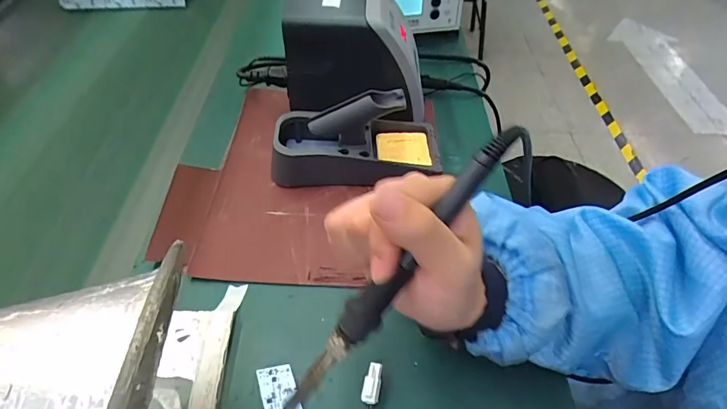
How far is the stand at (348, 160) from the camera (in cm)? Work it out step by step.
Endpoints: (271, 150), (438, 149)
True size: about 16.8 cm
Apparent size = sqrt((438 - 271)^2 + (150 - 149)^2) = 167 px
Focal length: about 440 px
Depth = focal length * true size / apparent size = 440 * 16.8 / 167 = 44.3 cm
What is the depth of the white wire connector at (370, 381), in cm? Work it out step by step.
Endpoints: (376, 362), (368, 405)
True size: about 3.1 cm
Apparent size = sqrt((376 - 368)^2 + (405 - 362)^2) = 44 px
Depth = focal length * true size / apparent size = 440 * 3.1 / 44 = 31.0 cm
